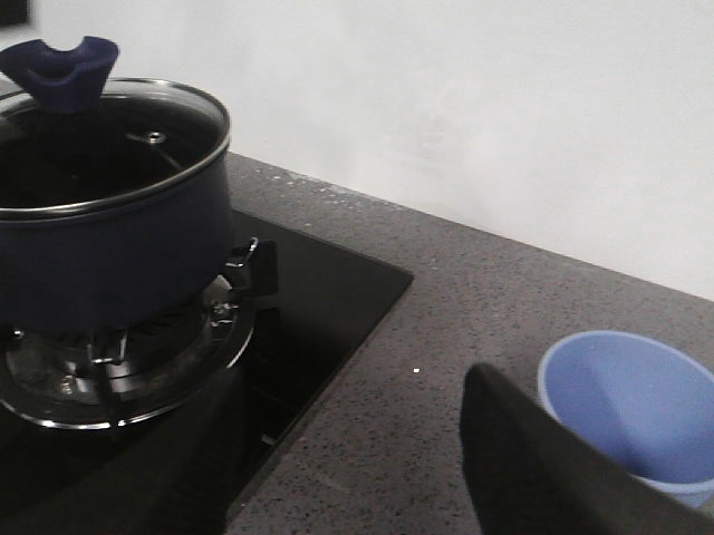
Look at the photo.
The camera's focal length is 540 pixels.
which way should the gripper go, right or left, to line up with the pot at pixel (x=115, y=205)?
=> Left
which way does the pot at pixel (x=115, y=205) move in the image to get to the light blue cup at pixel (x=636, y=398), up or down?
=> Down
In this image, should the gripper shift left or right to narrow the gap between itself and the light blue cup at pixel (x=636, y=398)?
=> Right
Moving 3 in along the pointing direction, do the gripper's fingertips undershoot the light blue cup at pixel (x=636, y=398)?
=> Yep
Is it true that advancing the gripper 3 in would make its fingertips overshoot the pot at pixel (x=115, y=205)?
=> Nope
